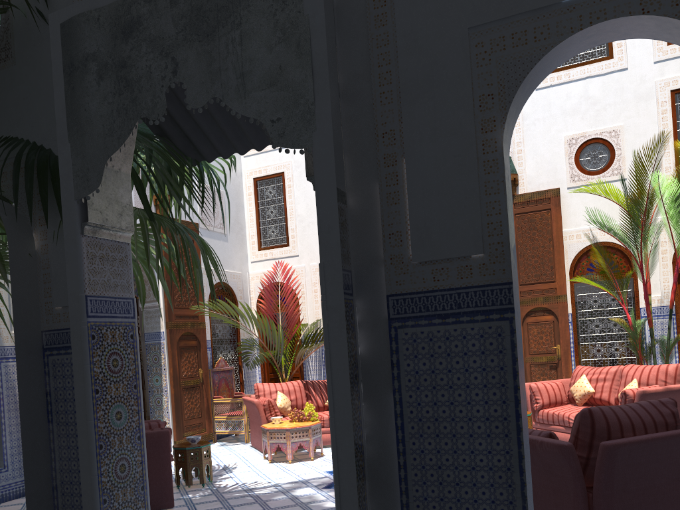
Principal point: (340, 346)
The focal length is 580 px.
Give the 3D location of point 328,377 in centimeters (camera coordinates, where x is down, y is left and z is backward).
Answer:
(10, 4, -195)

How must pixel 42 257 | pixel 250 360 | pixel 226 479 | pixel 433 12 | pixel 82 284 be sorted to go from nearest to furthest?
1. pixel 433 12
2. pixel 82 284
3. pixel 42 257
4. pixel 226 479
5. pixel 250 360

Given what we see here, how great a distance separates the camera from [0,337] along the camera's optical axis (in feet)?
14.8

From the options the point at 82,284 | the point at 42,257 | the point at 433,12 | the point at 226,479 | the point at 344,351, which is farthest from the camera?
the point at 226,479

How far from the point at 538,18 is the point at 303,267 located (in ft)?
18.6

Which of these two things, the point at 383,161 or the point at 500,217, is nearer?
the point at 500,217

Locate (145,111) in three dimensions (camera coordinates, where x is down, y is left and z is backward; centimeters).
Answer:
(-90, 75, -223)

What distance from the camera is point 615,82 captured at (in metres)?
5.97

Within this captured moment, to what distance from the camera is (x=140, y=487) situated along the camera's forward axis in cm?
262

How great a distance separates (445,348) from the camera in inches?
81.9

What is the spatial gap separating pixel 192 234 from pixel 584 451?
7.32 feet

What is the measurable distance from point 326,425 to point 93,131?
405cm

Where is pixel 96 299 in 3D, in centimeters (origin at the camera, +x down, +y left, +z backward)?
(-20, 103, -245)

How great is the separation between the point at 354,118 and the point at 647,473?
6.31ft

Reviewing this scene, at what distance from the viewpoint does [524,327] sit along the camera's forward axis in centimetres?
634

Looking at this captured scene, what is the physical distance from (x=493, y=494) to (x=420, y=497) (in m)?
0.27

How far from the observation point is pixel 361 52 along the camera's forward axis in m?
2.19

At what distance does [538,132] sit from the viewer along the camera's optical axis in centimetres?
628

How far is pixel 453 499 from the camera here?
2083 mm

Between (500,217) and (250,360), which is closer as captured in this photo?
(500,217)

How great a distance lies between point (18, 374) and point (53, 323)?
29cm

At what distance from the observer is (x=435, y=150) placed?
2066mm

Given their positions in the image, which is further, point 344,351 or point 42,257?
point 42,257
